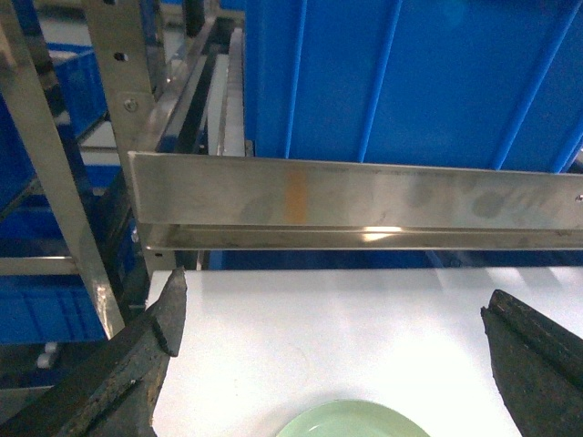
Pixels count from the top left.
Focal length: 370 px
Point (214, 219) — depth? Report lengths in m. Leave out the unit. 0.34
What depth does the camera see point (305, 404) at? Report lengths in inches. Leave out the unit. 13
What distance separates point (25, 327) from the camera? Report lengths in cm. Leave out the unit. 81
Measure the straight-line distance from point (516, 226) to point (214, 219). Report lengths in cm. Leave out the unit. 32
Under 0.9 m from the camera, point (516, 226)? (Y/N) Y
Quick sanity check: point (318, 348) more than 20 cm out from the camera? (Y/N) Y
